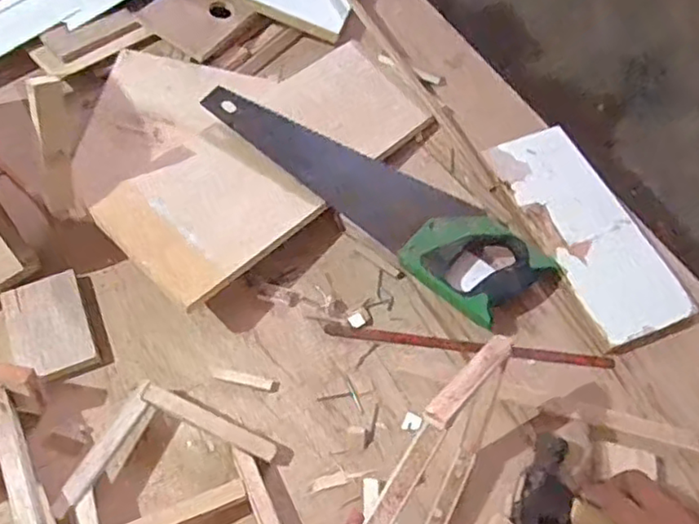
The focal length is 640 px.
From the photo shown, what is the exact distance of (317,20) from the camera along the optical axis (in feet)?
2.95

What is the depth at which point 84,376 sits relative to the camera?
66.0cm

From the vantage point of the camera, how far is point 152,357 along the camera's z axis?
681mm

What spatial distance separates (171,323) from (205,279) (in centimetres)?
8.4

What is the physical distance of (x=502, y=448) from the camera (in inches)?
25.54

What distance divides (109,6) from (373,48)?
375mm

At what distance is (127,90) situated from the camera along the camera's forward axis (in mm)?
793

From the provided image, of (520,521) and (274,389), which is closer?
(520,521)

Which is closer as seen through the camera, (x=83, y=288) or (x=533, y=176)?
(x=83, y=288)

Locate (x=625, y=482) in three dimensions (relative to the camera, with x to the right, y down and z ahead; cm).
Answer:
(24.5, 19.7, 58.4)

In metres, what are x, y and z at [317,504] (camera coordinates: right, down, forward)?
(-0.031, 0.232, 0.612)

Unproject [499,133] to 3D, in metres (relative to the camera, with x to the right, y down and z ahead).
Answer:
(0.196, -0.169, 0.854)

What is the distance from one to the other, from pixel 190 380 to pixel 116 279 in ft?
0.50

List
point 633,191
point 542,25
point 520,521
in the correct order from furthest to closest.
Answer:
point 542,25, point 633,191, point 520,521

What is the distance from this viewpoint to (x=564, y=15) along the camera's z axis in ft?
7.13

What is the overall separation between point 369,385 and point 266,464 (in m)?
0.14

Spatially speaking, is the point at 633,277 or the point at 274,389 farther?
the point at 633,277

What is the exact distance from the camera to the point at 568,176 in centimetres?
81.2

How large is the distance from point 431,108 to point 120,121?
1.291ft

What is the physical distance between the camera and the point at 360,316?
2.361 feet

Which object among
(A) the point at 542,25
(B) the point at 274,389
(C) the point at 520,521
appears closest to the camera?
(C) the point at 520,521

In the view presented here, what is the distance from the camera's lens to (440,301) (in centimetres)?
72.8

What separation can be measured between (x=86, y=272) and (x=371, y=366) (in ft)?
1.11
